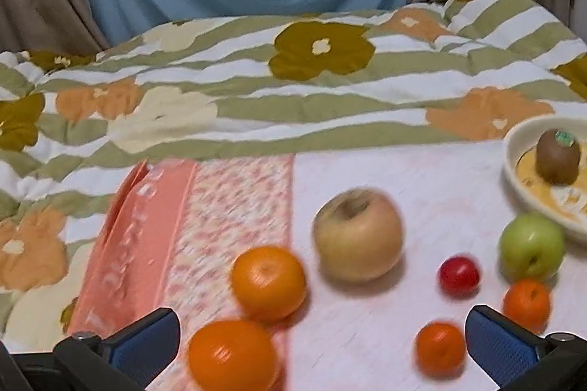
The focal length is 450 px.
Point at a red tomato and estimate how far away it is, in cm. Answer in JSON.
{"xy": [460, 276], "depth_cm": 32.6}
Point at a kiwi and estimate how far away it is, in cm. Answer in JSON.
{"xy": [557, 152], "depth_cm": 40.0}
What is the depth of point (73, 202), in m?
0.792
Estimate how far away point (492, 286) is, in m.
0.339
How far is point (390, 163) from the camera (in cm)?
47.0
